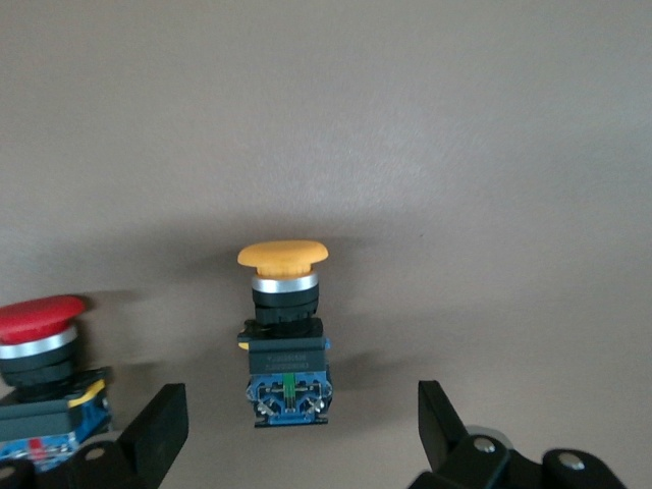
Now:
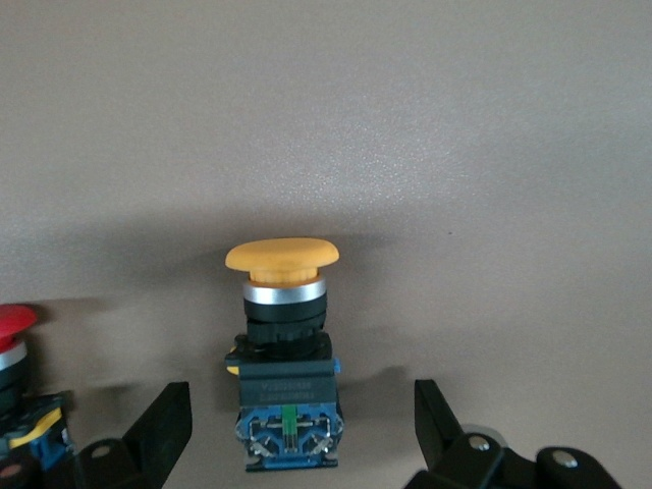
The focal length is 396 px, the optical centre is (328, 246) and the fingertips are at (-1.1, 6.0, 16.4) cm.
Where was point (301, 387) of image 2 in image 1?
[298, 359]
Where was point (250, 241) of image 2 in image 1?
[256, 243]
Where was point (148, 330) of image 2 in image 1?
[173, 316]
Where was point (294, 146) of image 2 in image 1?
[292, 165]
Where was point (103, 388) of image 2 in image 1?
[136, 365]
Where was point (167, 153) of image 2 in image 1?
[187, 171]
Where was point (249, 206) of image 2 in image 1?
[255, 214]
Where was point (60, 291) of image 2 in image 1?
[101, 285]
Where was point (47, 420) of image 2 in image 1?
[95, 387]
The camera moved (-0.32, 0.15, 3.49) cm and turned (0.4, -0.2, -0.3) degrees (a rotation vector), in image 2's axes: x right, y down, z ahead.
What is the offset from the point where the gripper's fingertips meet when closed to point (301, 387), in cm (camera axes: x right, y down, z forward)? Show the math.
Match in image 1: (298, 359)
Lens distortion: small
Without the rotation = (298, 359) rotated by (-0.4, 0.2, 0.3) degrees = (299, 362)
Disparity in y = 362 − 387 = -25 px
Pixels from centre = 362 − 246 = 116 px
Depth = (focal length × move down − pixels from centre × move ahead) ÷ disparity = (396 × 0.15 − 116 × 3.49) ÷ (-25) = (59.4 − 404.84) ÷ (-25) = -345.44 ÷ (-25) = 13.8 cm
Right of the camera = (x − centre x) × depth ÷ focal length = (301 − 328) × 13.8 ÷ 396 = -0.9 cm
Down from the camera = (y − centre y) × depth ÷ focal length = (387 − 246) × 13.8 ÷ 396 = 4.9 cm
From the fingertips = (right, down, depth) − fingertips = (-0.9, 4.9, 13.8) − (-1.1, 6.0, 16.4) = (0.2, -1.1, -2.6) cm
Would closing now pinch that exact spot? maybe
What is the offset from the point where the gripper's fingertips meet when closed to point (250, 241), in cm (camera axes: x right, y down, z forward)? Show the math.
Match in image 1: (256, 243)
Lens distortion: small
Without the rotation = (256, 243) rotated by (-0.4, 0.2, 0.3) degrees = (257, 245)
Disparity in x = 257 − 250 = 7 px, too small to triangulate
Depth ≈ 15.8 cm
Right of the camera = (x − centre x) × depth ÷ focal length = (250 − 328) × 15.8 ÷ 396 = -3.1 cm
Down from the camera = (y − centre y) × depth ÷ focal length = (241 − 246) × 15.8 ÷ 396 = -0.2 cm
From the fingertips = (right, down, depth) − fingertips = (-3.1, -0.2, 15.8) − (-1.1, 6.0, 16.4) = (-2.0, -6.2, -0.6) cm
Would closing now pinch that exact spot? no
